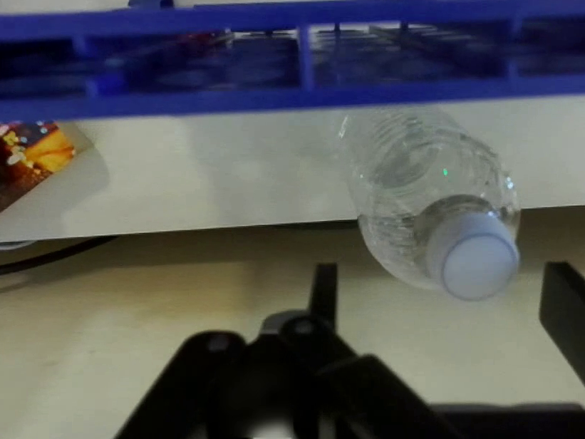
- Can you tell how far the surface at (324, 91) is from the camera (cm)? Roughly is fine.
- 9 cm.
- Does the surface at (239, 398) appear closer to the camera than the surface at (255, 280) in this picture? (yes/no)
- Yes.
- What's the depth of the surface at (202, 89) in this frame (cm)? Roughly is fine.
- 10 cm.
